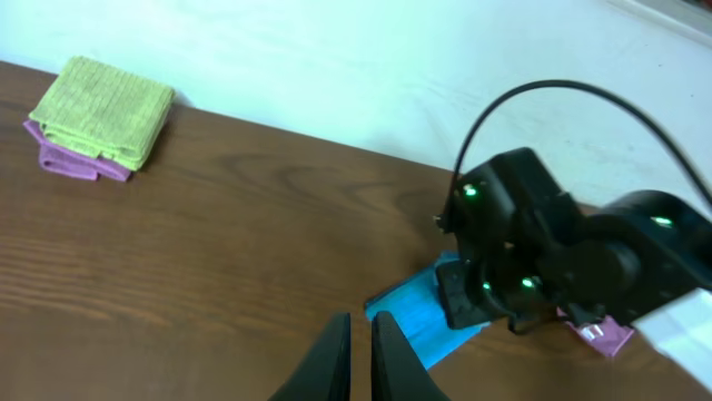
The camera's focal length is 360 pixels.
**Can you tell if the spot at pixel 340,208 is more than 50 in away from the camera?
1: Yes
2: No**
2

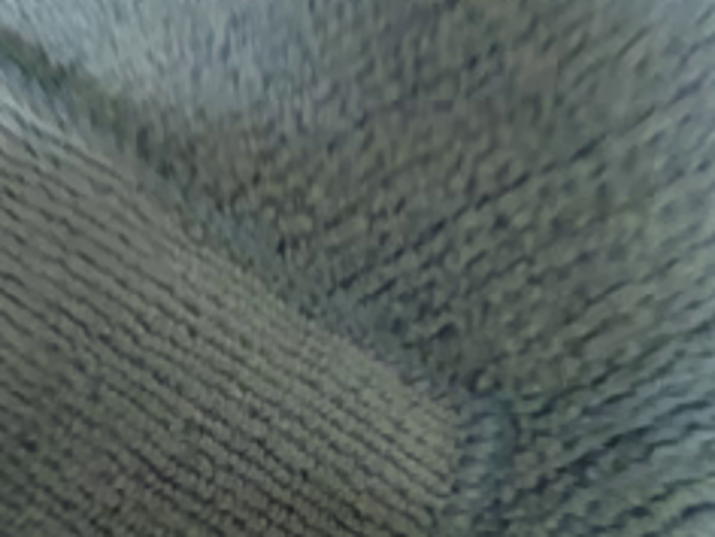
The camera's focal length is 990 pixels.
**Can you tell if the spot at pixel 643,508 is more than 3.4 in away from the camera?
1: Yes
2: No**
1

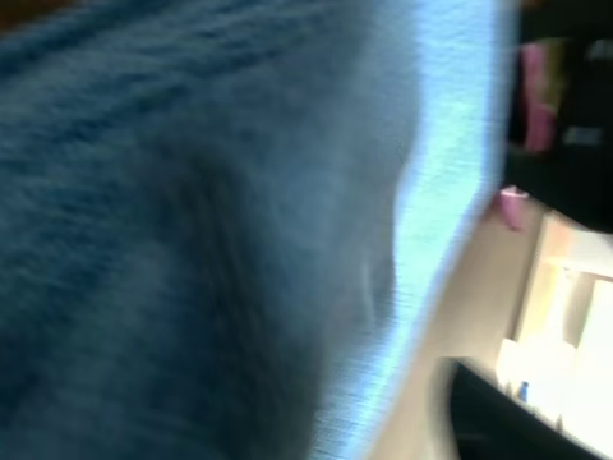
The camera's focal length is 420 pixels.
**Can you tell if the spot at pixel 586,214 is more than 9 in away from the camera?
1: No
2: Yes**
1

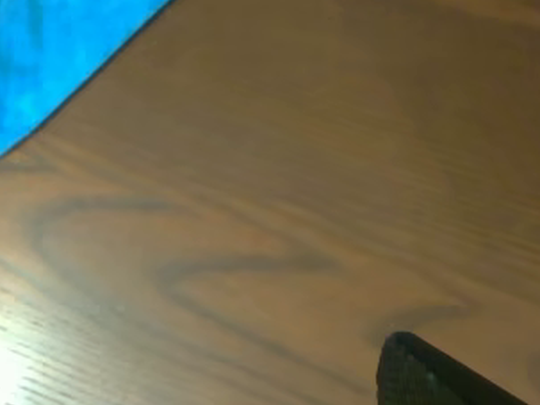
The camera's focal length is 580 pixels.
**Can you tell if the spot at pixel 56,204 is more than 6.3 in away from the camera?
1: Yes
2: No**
1

